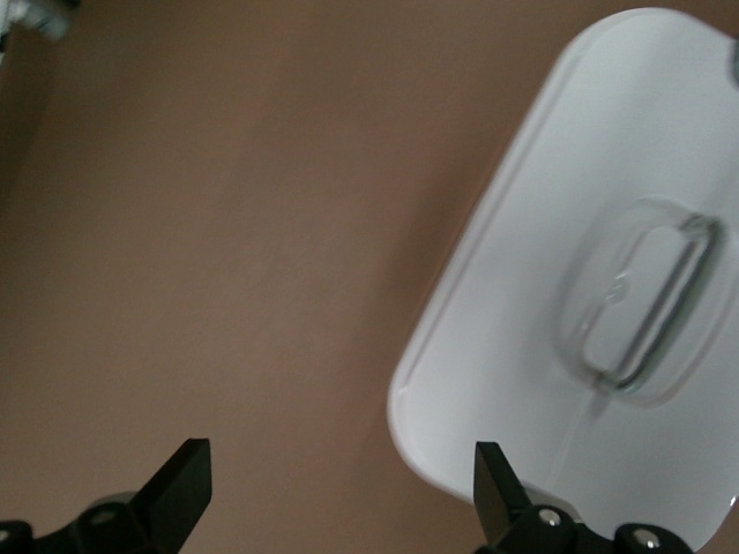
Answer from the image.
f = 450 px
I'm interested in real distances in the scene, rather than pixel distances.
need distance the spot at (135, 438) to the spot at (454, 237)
The distance is about 35.8 cm.

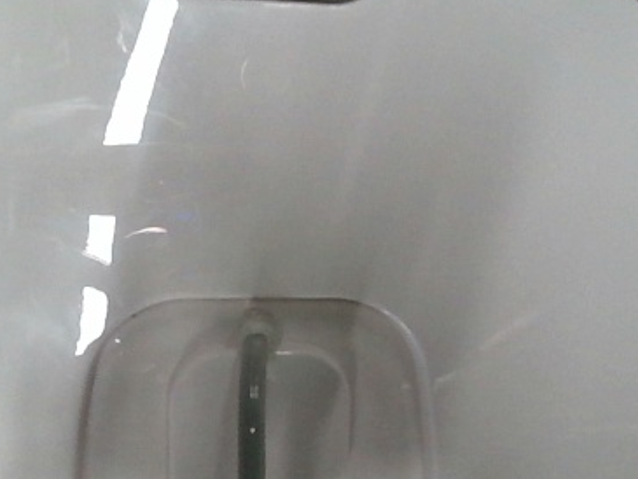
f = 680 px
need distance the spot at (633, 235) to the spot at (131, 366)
The distance is about 14.2 cm.

